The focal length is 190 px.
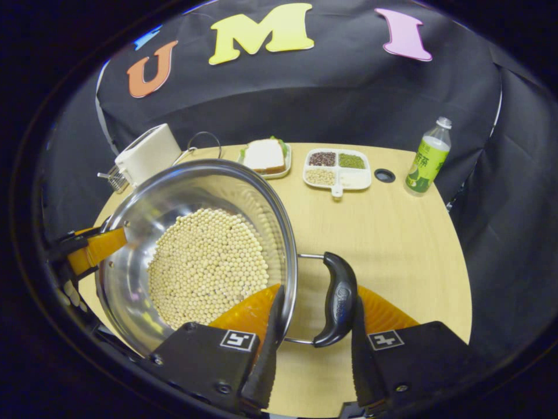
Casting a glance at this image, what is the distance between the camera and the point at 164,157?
21.47 inches

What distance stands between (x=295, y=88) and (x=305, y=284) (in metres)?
0.62

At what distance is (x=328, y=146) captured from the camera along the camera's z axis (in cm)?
52.5

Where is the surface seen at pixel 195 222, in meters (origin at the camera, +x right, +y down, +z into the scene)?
(-0.120, 0.019, 0.249)

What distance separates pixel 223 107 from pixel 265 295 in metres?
0.70

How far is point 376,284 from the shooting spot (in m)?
0.25

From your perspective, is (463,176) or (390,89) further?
(463,176)

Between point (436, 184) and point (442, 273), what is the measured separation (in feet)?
2.21

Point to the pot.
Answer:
[170, 192]

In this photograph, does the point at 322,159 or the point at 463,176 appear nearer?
the point at 322,159

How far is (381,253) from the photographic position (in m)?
0.29

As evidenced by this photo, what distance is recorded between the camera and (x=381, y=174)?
0.42m

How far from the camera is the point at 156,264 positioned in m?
0.22

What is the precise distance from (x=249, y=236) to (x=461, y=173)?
966 mm

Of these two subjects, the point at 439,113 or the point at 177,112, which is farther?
the point at 177,112

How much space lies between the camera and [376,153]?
48.0 centimetres

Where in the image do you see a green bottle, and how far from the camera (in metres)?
[428,157], 0.266 metres

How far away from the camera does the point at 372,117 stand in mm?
522

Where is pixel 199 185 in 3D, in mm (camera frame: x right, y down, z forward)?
(-108, -36, 235)
